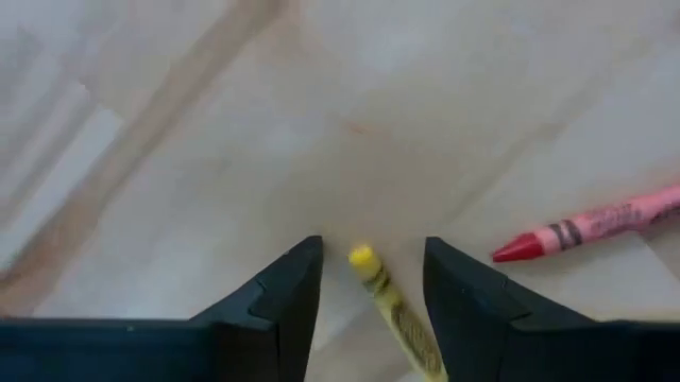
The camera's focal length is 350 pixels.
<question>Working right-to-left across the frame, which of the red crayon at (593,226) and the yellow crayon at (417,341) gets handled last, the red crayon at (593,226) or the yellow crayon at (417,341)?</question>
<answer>the yellow crayon</answer>
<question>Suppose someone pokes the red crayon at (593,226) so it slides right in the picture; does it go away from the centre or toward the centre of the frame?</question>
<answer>away from the centre</answer>
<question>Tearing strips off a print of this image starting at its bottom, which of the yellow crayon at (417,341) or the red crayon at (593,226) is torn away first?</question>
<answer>the yellow crayon</answer>
